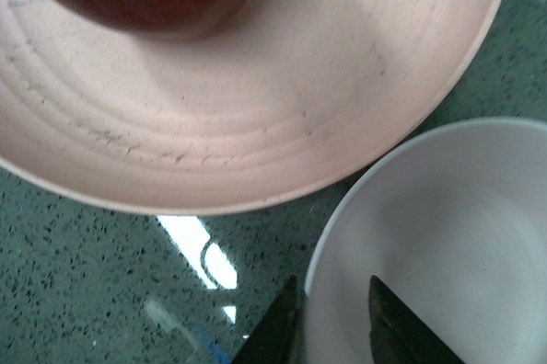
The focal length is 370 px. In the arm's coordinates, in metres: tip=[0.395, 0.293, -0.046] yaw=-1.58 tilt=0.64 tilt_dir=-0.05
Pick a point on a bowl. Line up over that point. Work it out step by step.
Bowl: at (470, 219)
Going straight down, the gripper lands at: (324, 285)
Error right in the picture ≈ 0.065 m
Error up in the picture ≈ 0.023 m
Picture right, in the arm's axes = (cos(yaw), sin(yaw)) = (cos(-1.58), sin(-1.58)) = (-0.009, -1.000)
Picture up, in the arm's axes = (-sin(yaw), cos(yaw)) = (1.000, -0.009)
Move = error right × picture right + error up × picture up = 0.065 × (-0.009, -1.000) + 0.023 × (1.000, -0.009) = (0.022, -0.065) m
Target = tip + move = (0.395, 0.293) + (0.022, -0.065) = (0.417, 0.228) m
Length of the move = √(0.022² + (-0.065)²) = 0.069 m
Already lined up (within 0.02 m)? 0.069 ≥ 0.02, so no
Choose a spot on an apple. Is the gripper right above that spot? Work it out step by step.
Apple: at (160, 7)
Going straight down, the gripper lands at: (324, 285)
Error right in the picture ≈ -0.046 m
Error up in the picture ≈ 0.074 m
Picture right, in the arm's axes = (cos(yaw), sin(yaw)) = (cos(-1.58), sin(-1.58)) = (-0.009, -1.000)
Picture up, in the arm's axes = (-sin(yaw), cos(yaw)) = (1.000, -0.009)
Move = error right × picture right + error up × picture up = -0.046 × (-0.009, -1.000) + 0.074 × (1.000, -0.009) = (0.074, 0.045) m
Target = tip + move = (0.395, 0.293) + (0.074, 0.045) = (0.469, 0.338) m
Length of the move = √(0.074² + 0.045²) = 0.087 m
Lined up (within 0.02 m)? 0.087 ≥ 0.02, so no
